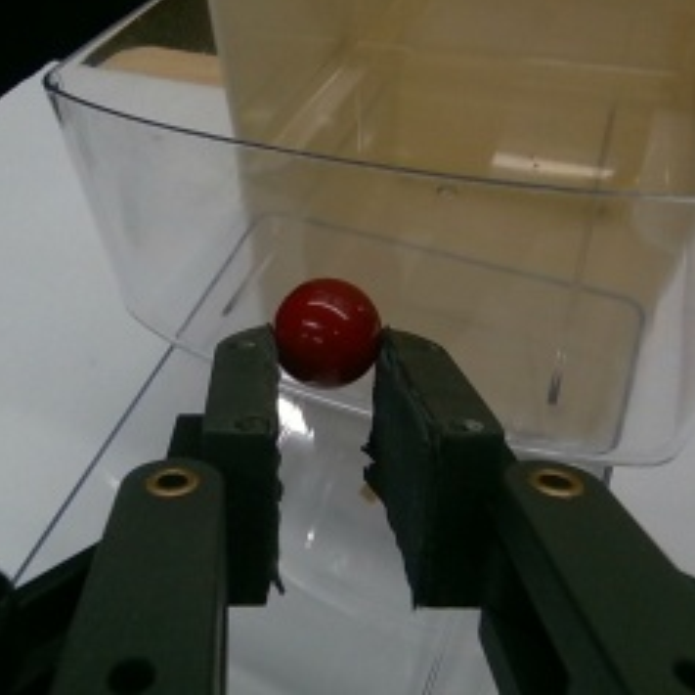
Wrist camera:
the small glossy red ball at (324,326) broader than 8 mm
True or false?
True
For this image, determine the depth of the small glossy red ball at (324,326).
The depth is 4.2 in.
